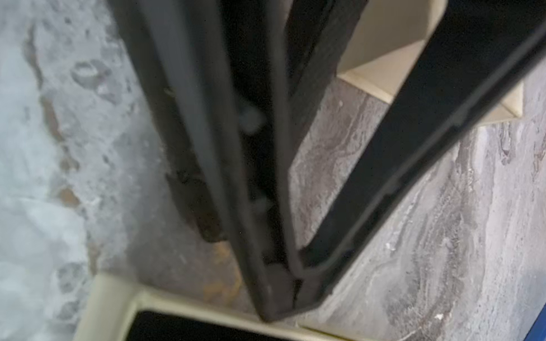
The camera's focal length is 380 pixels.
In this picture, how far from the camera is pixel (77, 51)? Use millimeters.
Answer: Depth: 89 mm.
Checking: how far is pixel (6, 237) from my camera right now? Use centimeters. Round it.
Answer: Close to 8 cm.
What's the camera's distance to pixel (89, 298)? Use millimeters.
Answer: I'd say 82 mm.
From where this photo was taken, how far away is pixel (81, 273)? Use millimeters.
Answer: It's 83 mm away.
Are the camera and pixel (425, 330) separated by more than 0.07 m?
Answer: yep
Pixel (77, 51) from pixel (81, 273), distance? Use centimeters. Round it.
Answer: approx 4 cm
